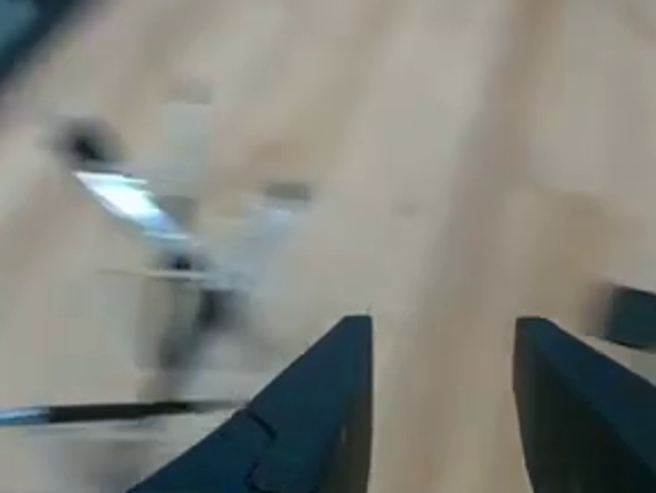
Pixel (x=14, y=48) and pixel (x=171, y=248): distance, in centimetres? 31.8 centimetres.
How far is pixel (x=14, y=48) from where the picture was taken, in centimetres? 55.2 centimetres.
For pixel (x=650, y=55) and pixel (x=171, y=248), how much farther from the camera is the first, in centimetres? 14.9 centimetres.
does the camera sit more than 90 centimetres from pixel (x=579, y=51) No.
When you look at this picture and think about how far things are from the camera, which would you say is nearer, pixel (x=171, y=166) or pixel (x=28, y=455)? Pixel (x=28, y=455).
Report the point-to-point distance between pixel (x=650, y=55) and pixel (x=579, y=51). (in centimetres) 4.6 centimetres.
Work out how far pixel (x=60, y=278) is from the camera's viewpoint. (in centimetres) 41.7 centimetres.
